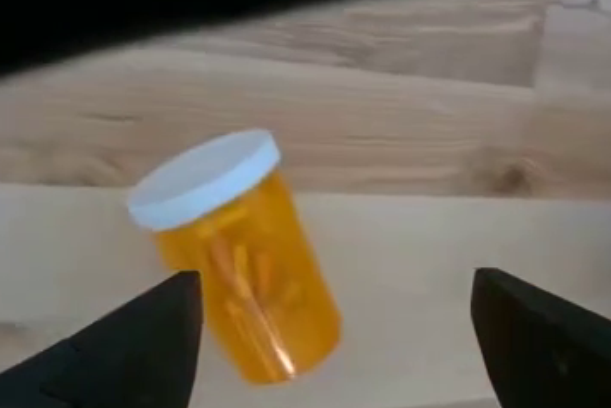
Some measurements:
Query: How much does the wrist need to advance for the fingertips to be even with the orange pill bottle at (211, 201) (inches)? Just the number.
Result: 1.5
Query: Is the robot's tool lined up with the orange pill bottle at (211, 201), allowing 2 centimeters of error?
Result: no
